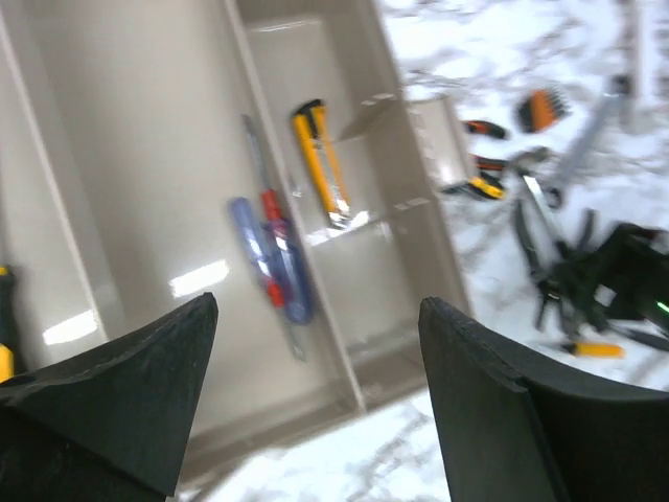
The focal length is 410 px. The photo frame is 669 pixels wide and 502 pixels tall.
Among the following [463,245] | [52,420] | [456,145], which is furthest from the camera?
[463,245]

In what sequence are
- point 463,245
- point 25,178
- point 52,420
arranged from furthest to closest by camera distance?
1. point 463,245
2. point 25,178
3. point 52,420

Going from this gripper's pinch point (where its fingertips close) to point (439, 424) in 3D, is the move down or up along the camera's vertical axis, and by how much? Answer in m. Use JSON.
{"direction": "down", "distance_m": 0.032}

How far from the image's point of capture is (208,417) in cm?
30.1

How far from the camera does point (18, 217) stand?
0.228m

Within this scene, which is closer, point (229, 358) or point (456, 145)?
point (229, 358)

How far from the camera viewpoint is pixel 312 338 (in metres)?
0.324

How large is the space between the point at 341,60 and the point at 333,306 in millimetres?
276

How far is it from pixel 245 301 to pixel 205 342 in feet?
0.575

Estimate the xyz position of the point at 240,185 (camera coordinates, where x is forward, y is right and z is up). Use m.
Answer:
(0.315, -0.074, 0.054)

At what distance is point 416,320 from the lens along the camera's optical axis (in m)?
0.474

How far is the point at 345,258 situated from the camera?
1.509 ft

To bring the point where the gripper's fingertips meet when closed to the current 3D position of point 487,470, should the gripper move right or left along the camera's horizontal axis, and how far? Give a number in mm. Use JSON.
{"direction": "right", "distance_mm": 38}

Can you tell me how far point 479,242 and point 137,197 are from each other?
38.3 centimetres

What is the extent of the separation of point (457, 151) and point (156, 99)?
0.270 m

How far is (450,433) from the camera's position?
0.111m

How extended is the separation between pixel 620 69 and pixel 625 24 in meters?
0.067

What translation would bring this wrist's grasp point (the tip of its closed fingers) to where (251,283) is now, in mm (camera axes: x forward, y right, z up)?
(165, -59, -3)

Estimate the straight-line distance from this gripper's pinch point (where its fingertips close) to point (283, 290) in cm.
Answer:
16.5

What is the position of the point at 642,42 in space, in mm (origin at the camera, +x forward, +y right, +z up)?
(552, 416, 291)

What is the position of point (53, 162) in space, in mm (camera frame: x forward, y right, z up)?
(205, -144, 47)

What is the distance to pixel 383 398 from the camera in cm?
36.4

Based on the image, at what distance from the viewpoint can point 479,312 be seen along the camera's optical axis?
497 millimetres

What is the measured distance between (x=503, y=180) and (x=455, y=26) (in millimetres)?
204

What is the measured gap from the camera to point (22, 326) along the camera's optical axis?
0.224 metres

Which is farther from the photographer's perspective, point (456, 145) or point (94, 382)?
point (456, 145)

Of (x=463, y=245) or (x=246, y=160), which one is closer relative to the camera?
(x=246, y=160)
